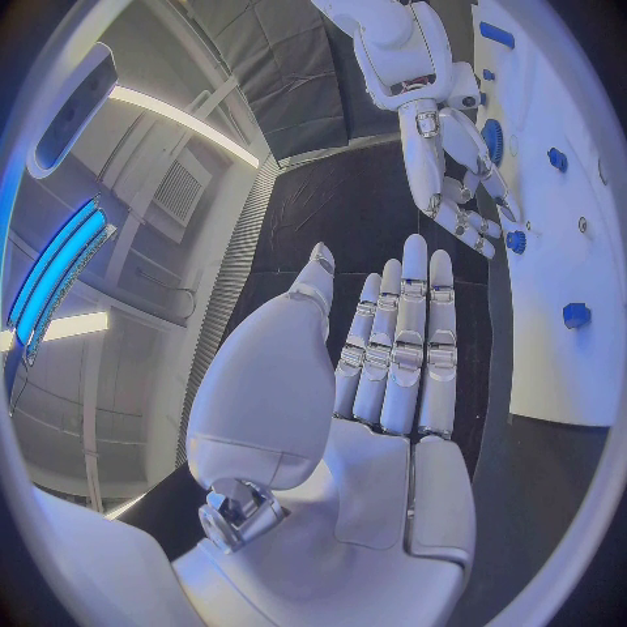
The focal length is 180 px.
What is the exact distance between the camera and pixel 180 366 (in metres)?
1.378

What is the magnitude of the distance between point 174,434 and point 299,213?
6.169 feet

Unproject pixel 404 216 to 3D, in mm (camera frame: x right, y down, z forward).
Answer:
(405, -365, 717)

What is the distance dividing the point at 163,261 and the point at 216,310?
38.67 inches

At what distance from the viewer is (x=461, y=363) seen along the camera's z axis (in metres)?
0.506

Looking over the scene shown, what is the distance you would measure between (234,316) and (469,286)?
1.260 meters

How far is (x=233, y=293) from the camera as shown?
1.199 meters

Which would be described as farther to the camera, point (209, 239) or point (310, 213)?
point (209, 239)

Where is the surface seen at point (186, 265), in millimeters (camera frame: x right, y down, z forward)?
(-1511, -452, 1701)

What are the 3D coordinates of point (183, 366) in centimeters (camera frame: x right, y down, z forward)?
(-124.0, 38.7, 135.3)

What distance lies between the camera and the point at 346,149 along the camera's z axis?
1.001 metres

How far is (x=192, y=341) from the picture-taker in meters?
1.360

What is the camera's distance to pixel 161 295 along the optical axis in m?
1.492

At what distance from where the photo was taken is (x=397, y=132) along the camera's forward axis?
32.82 inches

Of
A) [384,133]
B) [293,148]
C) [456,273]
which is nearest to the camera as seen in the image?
[456,273]

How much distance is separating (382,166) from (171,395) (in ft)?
7.575

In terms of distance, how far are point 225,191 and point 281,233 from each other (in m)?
1.422

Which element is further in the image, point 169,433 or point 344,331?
point 169,433

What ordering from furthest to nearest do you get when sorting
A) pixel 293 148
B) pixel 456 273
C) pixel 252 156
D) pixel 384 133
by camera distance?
1. pixel 252 156
2. pixel 293 148
3. pixel 384 133
4. pixel 456 273

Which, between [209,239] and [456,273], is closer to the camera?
[456,273]

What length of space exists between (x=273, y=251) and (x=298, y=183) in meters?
0.460

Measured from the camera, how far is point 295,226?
1.034 metres

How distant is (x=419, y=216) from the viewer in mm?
680
